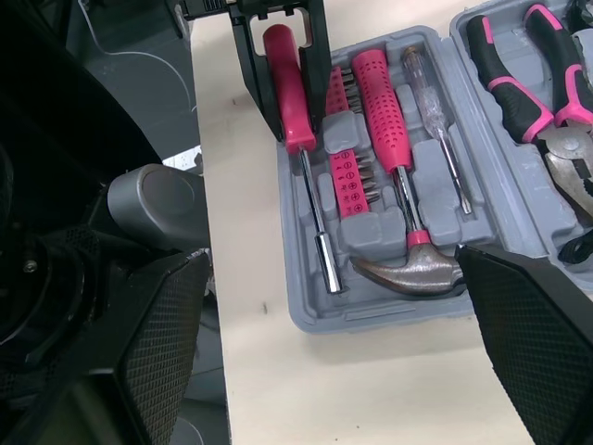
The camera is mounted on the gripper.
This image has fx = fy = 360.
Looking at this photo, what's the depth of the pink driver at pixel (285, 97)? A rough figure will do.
~21 cm.
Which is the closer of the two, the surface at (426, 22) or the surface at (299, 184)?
The surface at (299, 184).
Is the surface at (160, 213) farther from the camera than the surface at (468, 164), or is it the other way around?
The surface at (160, 213).
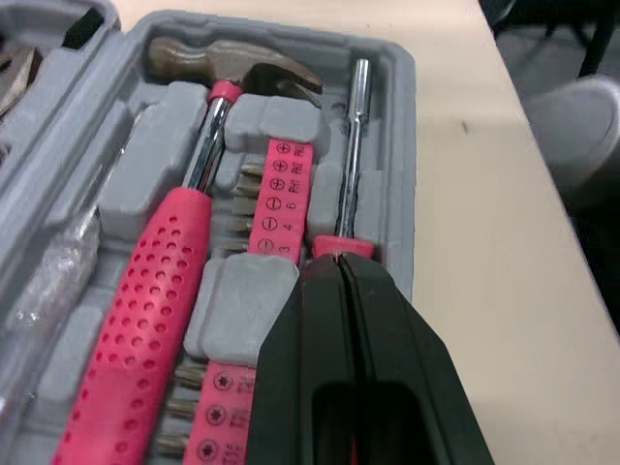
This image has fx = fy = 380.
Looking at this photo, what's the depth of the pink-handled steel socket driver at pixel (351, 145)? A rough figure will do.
~15 cm.
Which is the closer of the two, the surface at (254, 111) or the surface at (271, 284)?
The surface at (271, 284).
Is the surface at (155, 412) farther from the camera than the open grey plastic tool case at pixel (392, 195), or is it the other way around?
The open grey plastic tool case at pixel (392, 195).
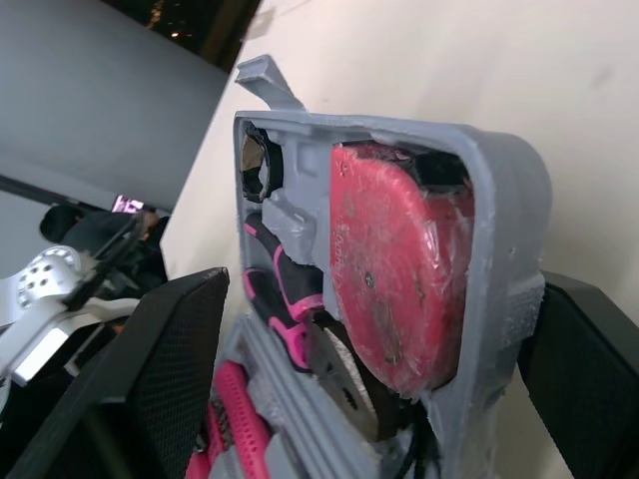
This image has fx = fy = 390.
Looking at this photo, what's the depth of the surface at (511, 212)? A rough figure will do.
~6 cm.
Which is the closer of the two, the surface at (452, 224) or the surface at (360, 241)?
The surface at (452, 224).
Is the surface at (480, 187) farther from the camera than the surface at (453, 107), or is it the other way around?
The surface at (453, 107).
